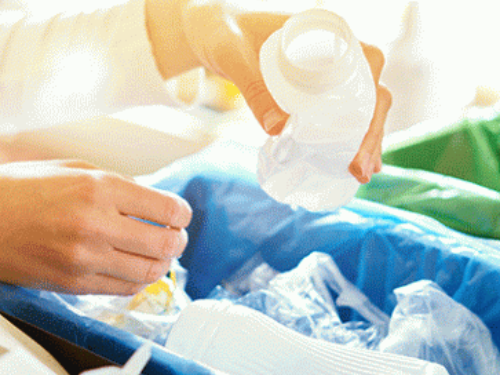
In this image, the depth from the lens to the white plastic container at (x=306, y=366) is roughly 0.807 m.
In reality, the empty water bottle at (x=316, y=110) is 0.058 m wide.
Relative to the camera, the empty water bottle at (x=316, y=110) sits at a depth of 0.863 m.
